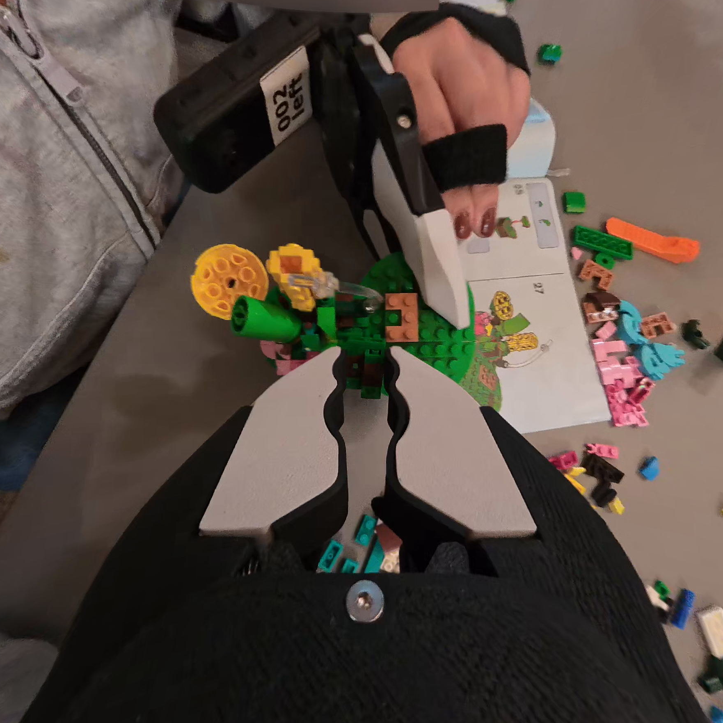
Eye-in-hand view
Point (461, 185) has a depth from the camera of 15 centimeters.
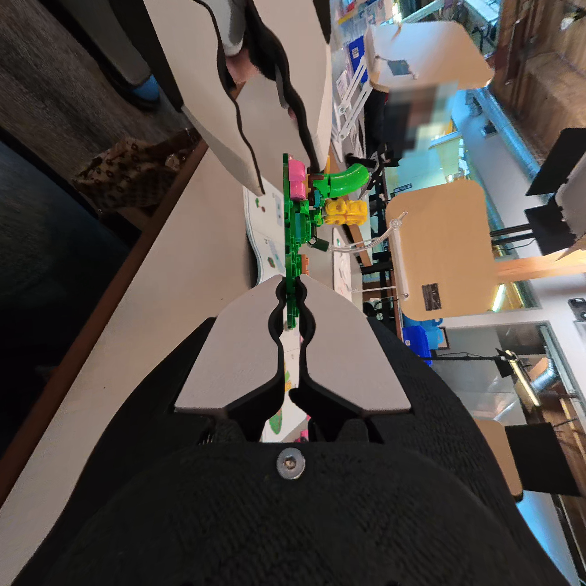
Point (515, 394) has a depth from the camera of 310 centimeters.
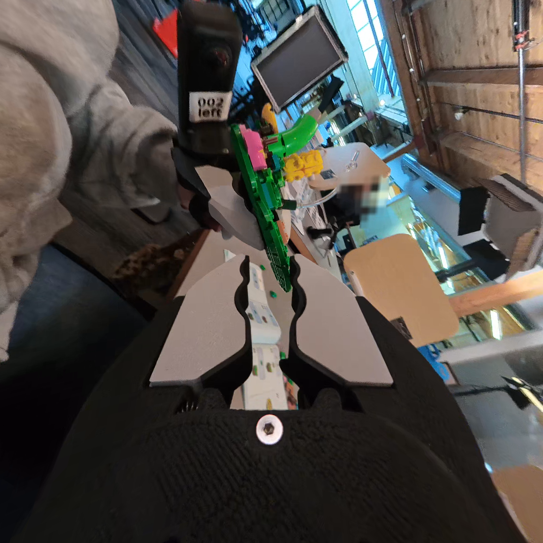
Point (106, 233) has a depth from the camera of 102 centimeters.
